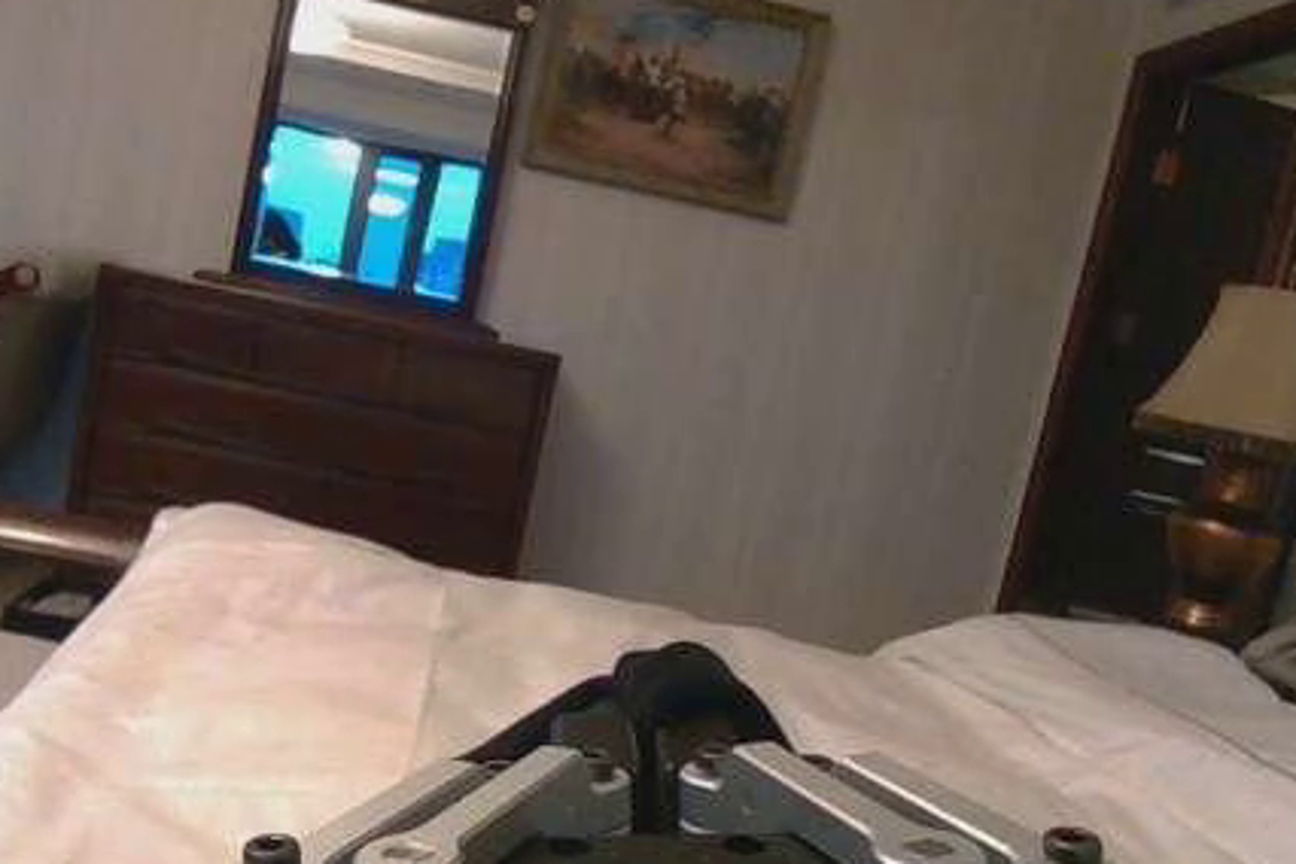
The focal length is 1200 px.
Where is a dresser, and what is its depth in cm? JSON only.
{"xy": [390, 427], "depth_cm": 294.2}
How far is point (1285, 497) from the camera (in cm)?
251.7
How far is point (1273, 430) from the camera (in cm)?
220.0
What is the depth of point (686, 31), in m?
3.346
